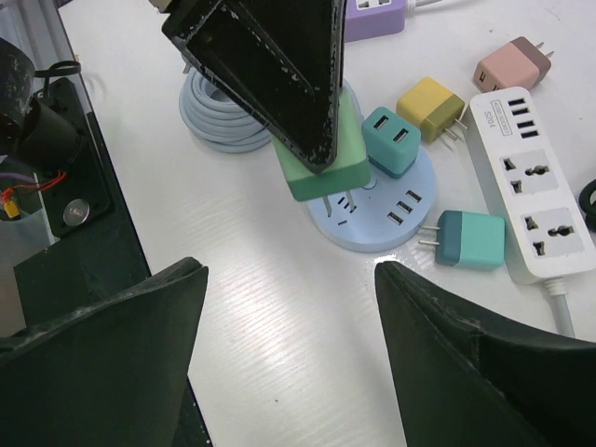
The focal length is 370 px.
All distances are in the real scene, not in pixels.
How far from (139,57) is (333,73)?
384 mm

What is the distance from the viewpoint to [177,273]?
0.394 ft

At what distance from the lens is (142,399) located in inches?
3.53

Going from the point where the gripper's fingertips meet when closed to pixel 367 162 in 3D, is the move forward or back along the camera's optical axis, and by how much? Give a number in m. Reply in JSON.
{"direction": "forward", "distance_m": 0.021}

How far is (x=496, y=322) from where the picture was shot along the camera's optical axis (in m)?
0.081

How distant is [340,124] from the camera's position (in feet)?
0.547

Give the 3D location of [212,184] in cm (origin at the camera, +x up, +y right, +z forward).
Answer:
(3.5, -8.2, 36.3)

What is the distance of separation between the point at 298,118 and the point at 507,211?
0.201 meters

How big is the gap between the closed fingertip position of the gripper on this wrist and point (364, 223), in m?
0.153

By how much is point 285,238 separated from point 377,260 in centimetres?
8.3

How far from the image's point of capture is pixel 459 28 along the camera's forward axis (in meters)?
0.363

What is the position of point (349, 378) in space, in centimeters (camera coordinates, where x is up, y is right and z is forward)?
(-12.4, 4.2, 28.6)

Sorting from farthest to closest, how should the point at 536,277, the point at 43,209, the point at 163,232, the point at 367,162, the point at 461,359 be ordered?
the point at 43,209
the point at 163,232
the point at 536,277
the point at 367,162
the point at 461,359

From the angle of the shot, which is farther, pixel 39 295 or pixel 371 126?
pixel 39 295

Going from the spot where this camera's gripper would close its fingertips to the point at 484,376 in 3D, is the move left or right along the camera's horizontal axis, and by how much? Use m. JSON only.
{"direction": "right", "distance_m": 0.036}

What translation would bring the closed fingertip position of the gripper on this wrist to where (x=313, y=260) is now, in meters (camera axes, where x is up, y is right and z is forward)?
(-0.016, 0.018, 0.170)

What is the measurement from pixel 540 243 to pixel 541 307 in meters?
0.051

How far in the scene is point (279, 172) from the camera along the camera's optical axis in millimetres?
352

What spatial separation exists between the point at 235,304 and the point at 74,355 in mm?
265

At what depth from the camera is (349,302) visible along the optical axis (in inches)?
11.93

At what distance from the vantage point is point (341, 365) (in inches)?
11.40

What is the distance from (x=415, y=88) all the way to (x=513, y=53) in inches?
3.49

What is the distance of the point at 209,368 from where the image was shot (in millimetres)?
309

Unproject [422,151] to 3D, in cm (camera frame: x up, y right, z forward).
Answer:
(5.7, 10.4, 29.9)

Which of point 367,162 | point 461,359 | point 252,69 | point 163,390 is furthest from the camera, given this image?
point 367,162

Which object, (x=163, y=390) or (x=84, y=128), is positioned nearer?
(x=163, y=390)

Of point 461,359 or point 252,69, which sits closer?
point 461,359
